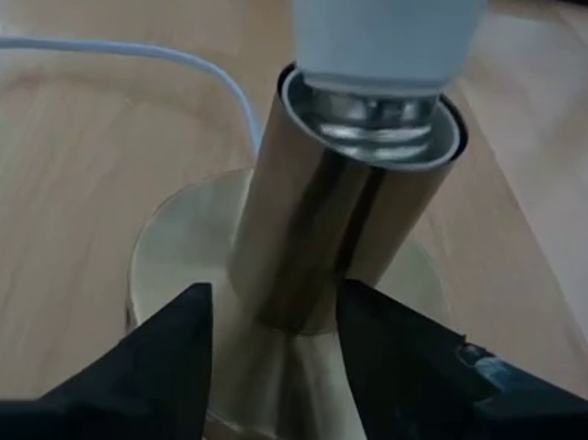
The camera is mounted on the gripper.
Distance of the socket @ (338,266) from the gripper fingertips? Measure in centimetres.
1.7 centimetres away.

